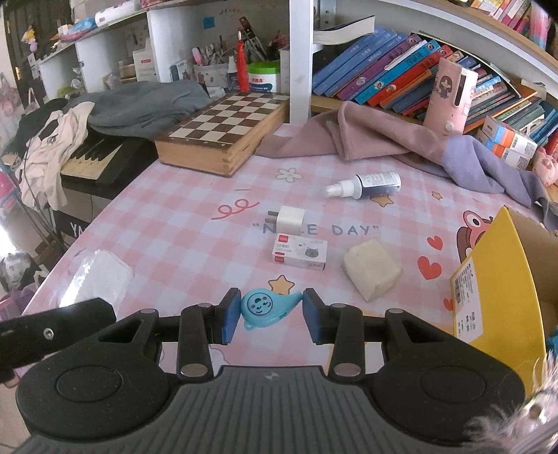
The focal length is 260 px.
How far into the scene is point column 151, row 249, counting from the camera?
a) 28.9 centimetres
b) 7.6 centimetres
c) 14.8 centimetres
a
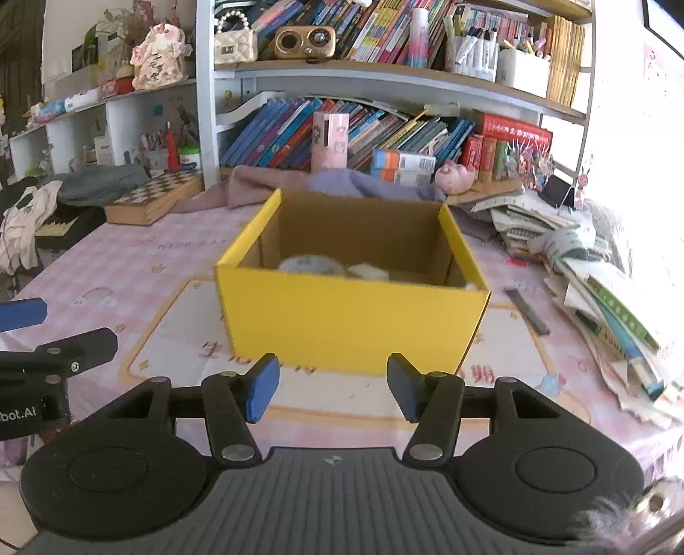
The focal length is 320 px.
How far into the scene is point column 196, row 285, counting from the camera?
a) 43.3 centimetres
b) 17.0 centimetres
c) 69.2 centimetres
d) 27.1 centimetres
a
